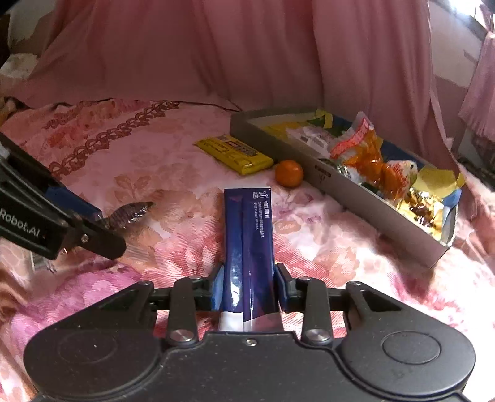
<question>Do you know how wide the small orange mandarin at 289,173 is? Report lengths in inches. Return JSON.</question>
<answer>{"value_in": 1.3}</answer>
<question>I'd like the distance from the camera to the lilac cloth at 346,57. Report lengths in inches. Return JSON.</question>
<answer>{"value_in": 14.8}</answer>
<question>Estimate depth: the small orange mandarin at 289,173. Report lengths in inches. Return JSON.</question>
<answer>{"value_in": 10.2}</answer>
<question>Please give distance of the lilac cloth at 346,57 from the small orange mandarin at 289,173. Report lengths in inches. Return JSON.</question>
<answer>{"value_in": 13.6}</answer>
